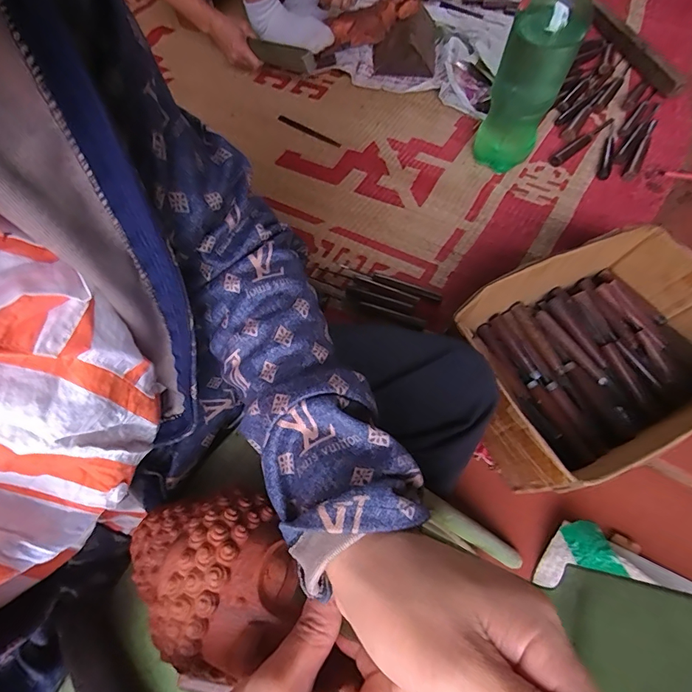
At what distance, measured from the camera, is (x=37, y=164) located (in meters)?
0.149

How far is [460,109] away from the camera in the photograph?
2.840ft

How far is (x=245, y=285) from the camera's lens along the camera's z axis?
0.248 metres

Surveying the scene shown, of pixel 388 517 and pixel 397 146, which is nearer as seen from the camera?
pixel 388 517

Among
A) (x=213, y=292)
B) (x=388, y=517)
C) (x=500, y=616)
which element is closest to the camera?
(x=500, y=616)

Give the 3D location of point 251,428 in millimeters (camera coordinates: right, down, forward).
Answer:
(-53, 45, 233)

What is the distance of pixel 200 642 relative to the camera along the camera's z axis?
0.226m

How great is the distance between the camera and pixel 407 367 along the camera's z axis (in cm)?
41.7

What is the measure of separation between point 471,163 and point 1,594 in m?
0.874

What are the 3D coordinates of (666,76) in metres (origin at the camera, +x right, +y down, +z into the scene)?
(0.614, -0.522, 0.840)

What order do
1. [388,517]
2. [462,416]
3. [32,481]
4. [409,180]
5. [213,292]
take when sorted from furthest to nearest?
1. [409,180]
2. [462,416]
3. [213,292]
4. [32,481]
5. [388,517]

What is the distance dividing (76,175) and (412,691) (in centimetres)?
22.9

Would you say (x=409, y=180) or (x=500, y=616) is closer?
(x=500, y=616)

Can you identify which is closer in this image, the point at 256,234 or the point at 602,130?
the point at 256,234

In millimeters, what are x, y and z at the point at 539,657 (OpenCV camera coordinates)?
(66, 106, 153)

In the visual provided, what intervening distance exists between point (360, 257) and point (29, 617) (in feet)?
2.048

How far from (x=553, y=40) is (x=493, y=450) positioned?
550 millimetres

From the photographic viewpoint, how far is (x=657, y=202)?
2.522ft

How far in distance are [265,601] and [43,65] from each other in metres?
0.258

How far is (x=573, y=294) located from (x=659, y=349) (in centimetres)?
12.7

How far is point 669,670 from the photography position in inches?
7.37

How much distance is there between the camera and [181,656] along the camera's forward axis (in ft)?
0.743

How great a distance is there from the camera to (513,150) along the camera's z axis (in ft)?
2.543
